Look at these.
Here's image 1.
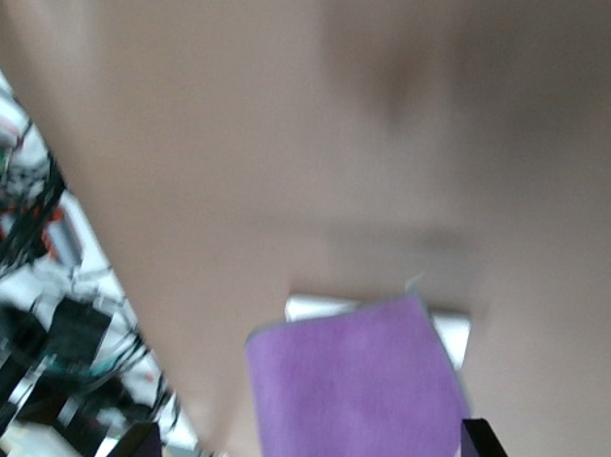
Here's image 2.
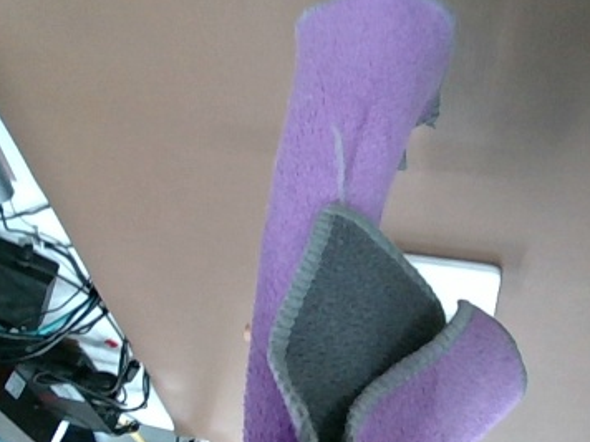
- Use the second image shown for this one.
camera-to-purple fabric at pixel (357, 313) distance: 18.7 centimeters
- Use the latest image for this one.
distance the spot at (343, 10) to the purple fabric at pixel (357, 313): 9.0 centimeters
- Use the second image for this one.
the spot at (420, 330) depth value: 19.7 centimeters
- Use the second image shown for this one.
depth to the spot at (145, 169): 64.3 centimeters
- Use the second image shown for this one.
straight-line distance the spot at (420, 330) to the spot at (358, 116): 6.8 centimeters
